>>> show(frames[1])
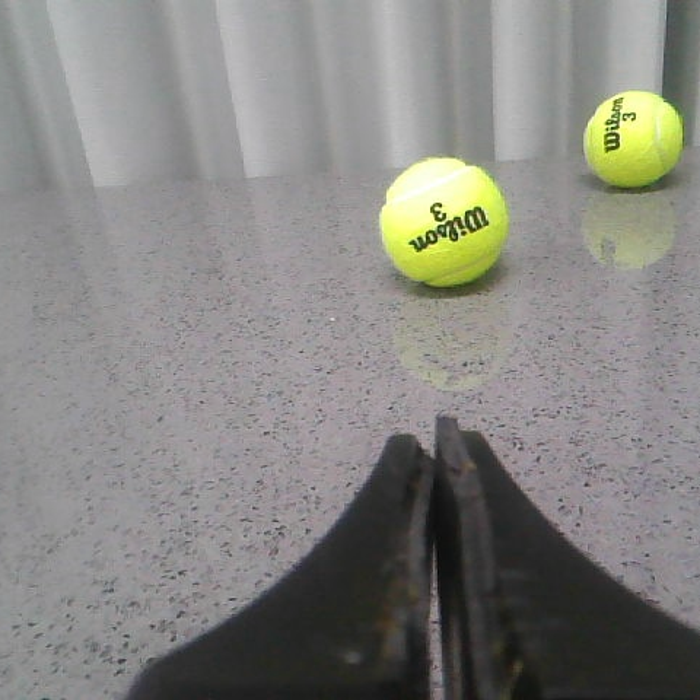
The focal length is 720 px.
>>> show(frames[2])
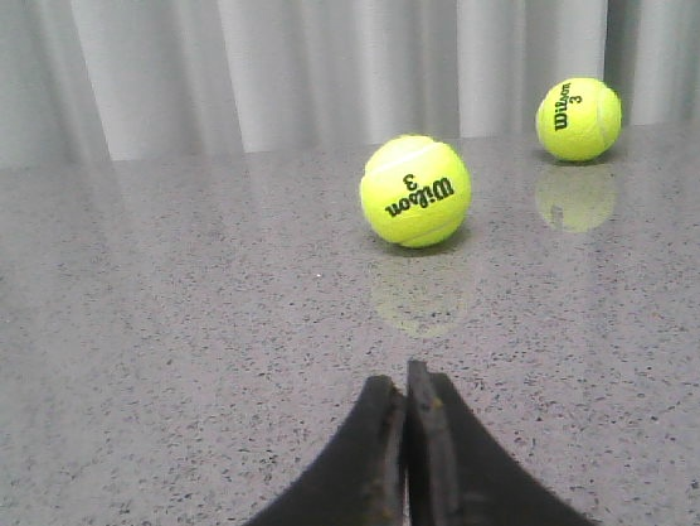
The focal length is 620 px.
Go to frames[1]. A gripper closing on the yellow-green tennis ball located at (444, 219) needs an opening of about 6.6 cm.
